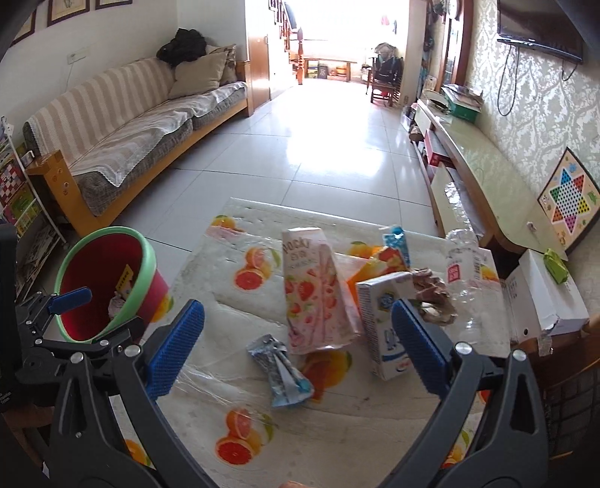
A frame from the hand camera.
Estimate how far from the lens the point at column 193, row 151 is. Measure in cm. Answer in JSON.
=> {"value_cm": 156.1}
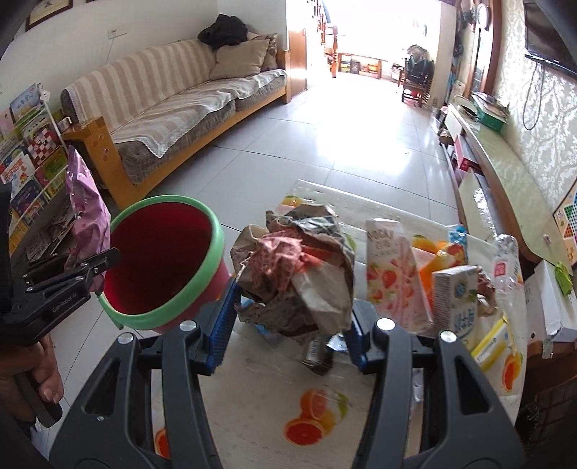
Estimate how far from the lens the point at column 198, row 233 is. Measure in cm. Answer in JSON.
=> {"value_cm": 41.8}
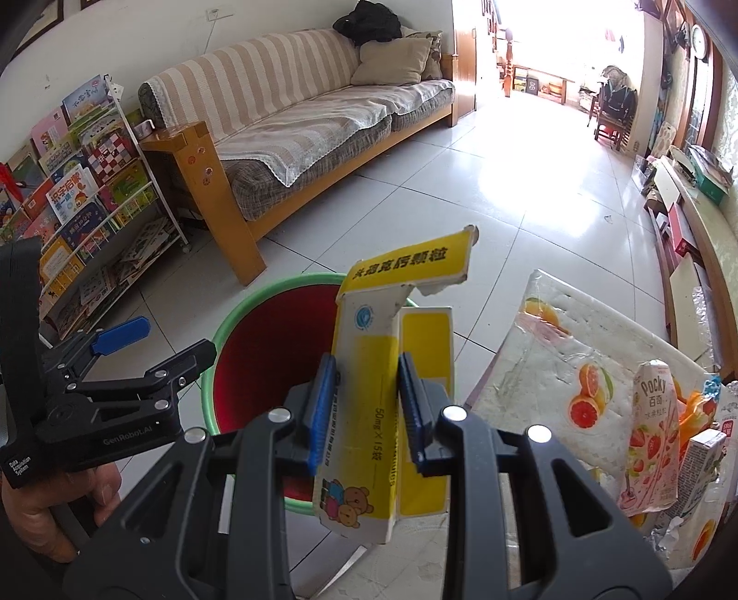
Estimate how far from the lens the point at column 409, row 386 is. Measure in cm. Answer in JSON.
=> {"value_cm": 9.2}
